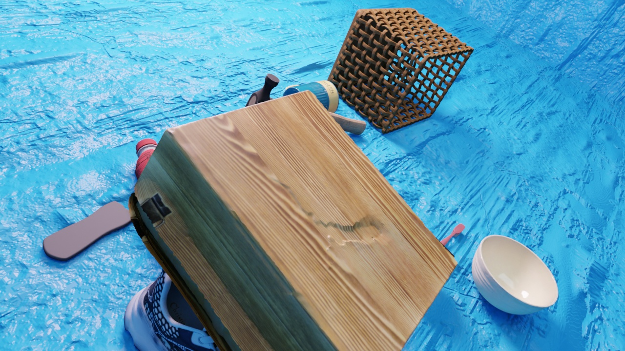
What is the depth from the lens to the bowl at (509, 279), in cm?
80.0
